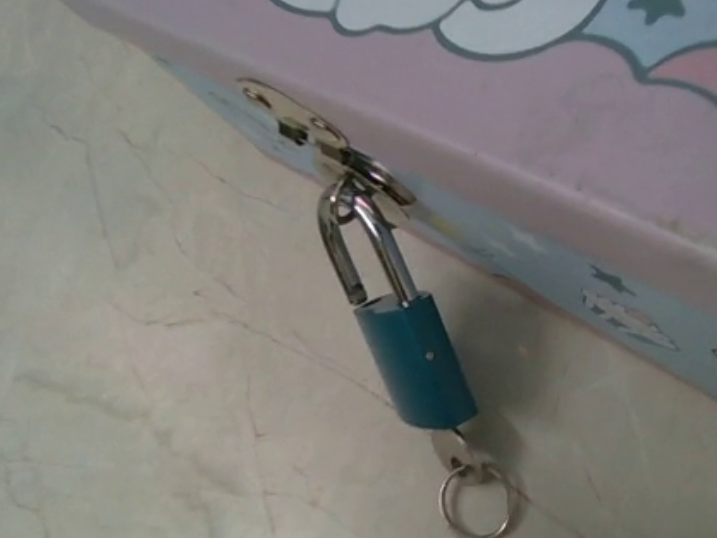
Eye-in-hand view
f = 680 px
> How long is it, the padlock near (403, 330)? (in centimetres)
~5.0 cm
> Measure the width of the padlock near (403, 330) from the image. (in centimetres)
~1.3 cm
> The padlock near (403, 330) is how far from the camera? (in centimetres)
~12.5 cm
